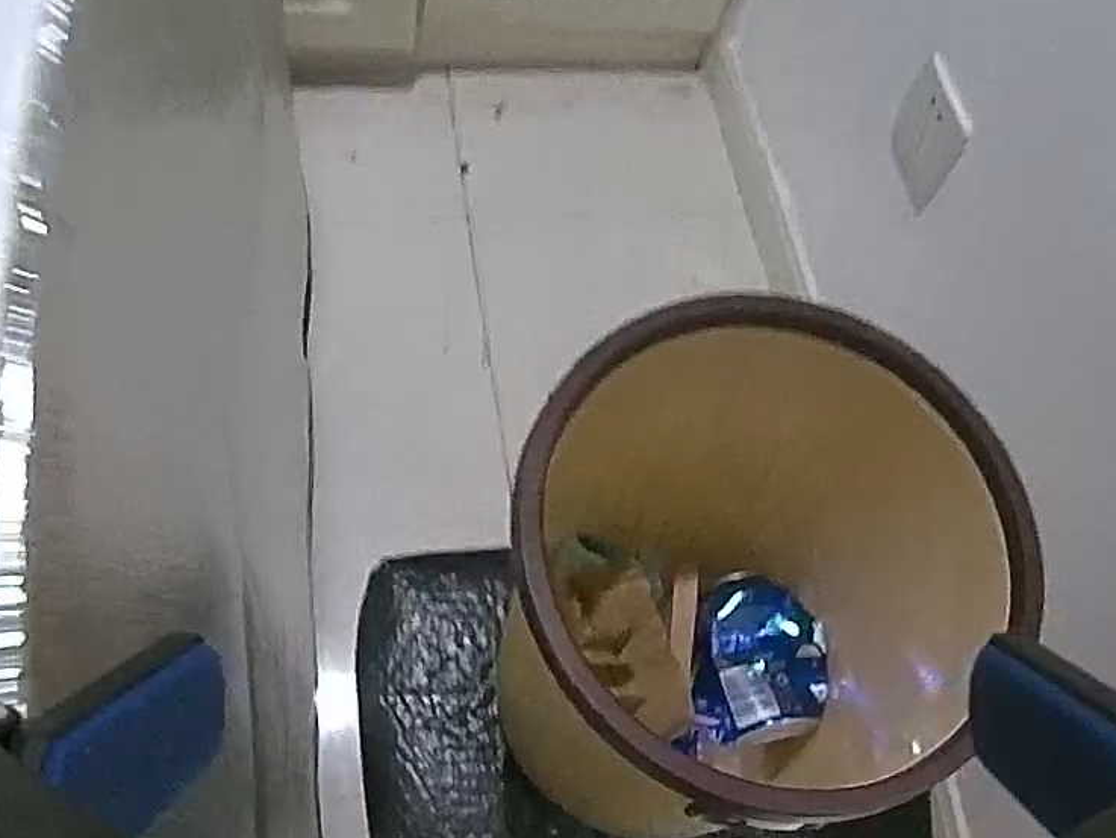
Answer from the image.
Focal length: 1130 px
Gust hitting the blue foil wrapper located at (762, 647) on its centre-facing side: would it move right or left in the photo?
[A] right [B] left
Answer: A
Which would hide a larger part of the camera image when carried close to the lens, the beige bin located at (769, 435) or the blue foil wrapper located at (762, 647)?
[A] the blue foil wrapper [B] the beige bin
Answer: B
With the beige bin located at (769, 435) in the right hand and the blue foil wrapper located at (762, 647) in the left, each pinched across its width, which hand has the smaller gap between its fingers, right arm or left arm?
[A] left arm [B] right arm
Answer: A
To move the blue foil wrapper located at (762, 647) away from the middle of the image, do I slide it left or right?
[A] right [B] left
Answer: A
